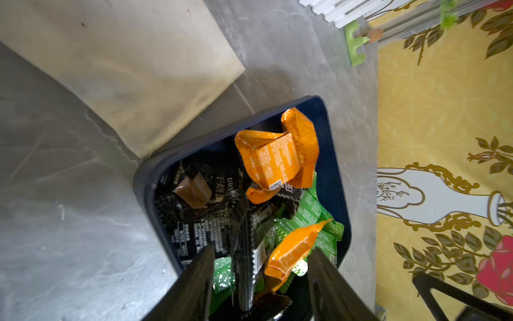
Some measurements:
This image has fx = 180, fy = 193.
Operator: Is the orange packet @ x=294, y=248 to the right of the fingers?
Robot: Yes
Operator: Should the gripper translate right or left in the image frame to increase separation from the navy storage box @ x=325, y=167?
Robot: left
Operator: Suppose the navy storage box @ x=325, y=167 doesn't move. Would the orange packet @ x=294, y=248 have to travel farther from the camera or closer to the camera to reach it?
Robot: farther
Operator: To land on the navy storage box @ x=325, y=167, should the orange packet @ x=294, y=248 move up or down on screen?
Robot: up
